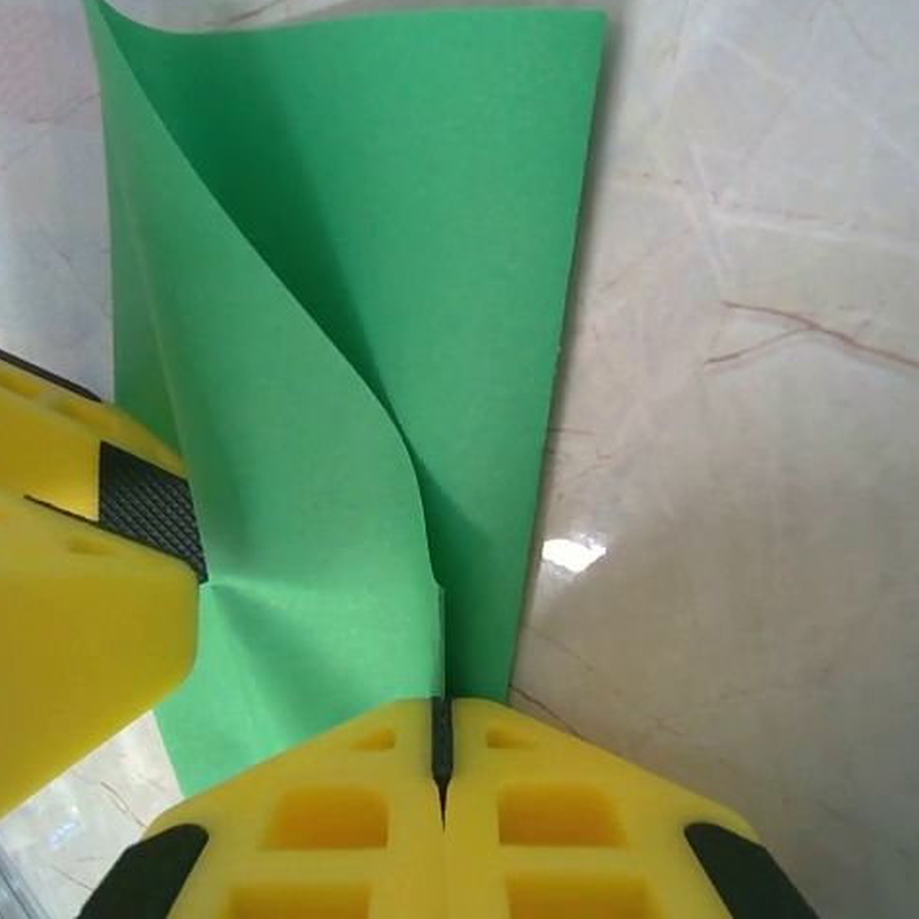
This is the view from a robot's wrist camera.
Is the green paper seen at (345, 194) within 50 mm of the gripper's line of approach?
Nope.
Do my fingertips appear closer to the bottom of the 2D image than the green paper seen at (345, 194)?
Yep.
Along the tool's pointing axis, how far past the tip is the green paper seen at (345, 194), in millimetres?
22
